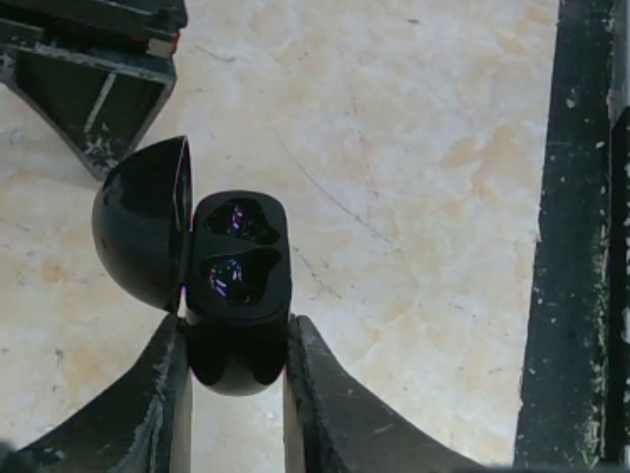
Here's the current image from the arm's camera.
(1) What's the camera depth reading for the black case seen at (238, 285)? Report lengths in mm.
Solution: 124 mm or so.
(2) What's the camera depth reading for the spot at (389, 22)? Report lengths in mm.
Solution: 410 mm or so.
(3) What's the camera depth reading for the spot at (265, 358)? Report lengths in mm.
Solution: 122 mm or so.
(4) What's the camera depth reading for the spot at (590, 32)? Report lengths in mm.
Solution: 441 mm or so.
